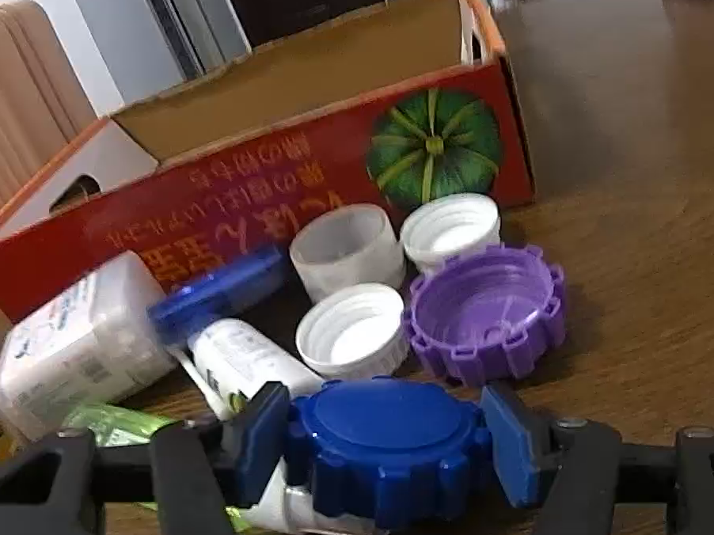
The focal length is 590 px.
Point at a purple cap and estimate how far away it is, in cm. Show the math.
Pixel: (484, 319)
Edge pixels: (404, 316), (563, 314)
Size in the image = √((563 - 404)² + (316 - 314)²) = 159 px
Physical size ≈ 5.1 cm
Depth = focal length × physical size / size in the image = 590 × 5.1 / 159 = 18.9 cm
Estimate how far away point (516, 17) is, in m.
0.540
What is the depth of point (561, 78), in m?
0.376
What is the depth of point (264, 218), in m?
0.269
